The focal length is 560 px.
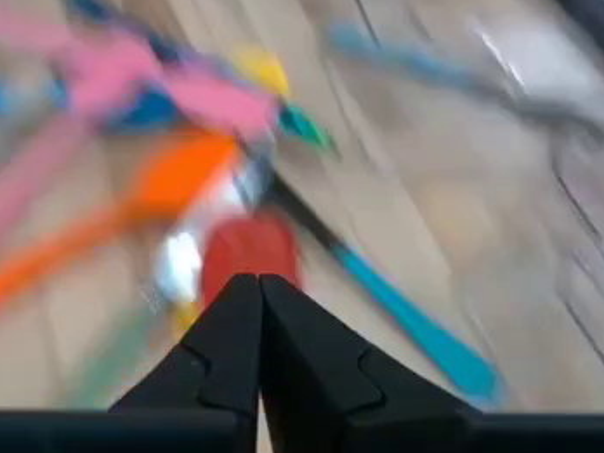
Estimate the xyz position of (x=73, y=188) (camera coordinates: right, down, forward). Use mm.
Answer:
(-128, -21, 301)

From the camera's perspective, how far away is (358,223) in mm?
340

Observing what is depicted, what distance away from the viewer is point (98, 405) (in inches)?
9.75

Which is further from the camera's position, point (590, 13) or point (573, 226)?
point (590, 13)

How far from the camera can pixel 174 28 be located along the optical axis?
1.272 feet

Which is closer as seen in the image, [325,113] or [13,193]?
[13,193]

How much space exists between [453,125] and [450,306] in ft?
0.447

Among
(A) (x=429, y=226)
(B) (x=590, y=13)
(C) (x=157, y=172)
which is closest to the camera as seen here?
(C) (x=157, y=172)

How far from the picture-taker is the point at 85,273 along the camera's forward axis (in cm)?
27.8

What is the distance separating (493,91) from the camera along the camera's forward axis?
433mm

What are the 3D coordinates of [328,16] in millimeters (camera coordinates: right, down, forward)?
(19, -161, 434)

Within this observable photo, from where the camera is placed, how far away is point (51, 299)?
0.875 feet

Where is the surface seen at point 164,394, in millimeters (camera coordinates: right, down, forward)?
(-15, 18, 61)

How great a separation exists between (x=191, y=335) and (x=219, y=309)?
0.010 metres

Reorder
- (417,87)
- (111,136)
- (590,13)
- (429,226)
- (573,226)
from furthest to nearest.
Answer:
(590,13) > (417,87) > (573,226) > (429,226) > (111,136)

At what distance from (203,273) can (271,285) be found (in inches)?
7.42

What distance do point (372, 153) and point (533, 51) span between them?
18.9cm

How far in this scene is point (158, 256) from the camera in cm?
29.4

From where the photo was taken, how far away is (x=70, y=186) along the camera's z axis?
0.301 m

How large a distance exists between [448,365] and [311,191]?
0.392ft

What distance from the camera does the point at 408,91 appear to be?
0.411 metres

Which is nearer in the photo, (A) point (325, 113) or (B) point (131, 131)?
(B) point (131, 131)
